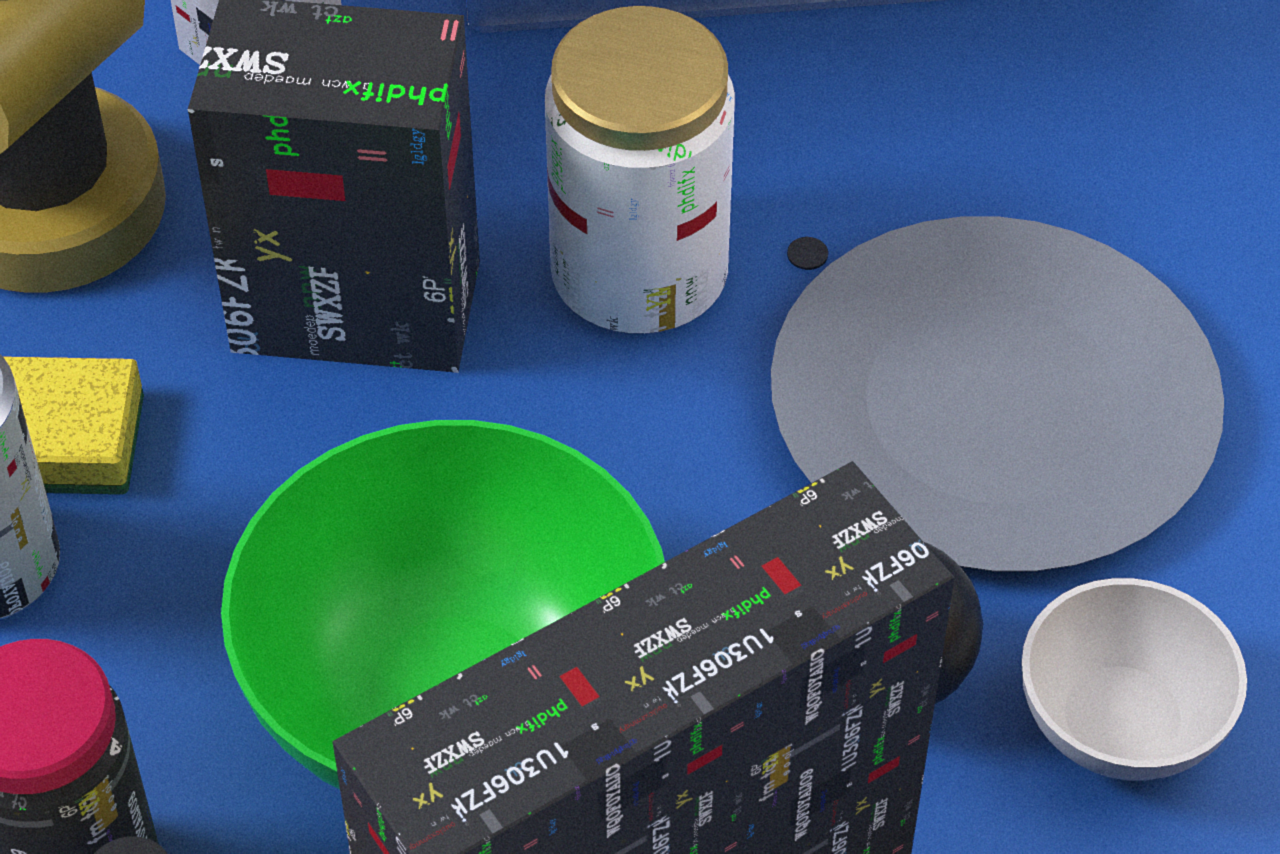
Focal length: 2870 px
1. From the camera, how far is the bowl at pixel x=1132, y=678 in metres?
1.20 metres
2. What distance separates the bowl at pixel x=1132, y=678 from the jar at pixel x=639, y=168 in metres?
0.30 metres
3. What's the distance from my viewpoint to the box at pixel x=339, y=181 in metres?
1.21 metres
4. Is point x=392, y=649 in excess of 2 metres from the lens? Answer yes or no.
no
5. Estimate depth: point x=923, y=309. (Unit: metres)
1.32 metres
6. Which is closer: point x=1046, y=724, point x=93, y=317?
point x=1046, y=724
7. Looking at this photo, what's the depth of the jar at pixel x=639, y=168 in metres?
1.23 metres
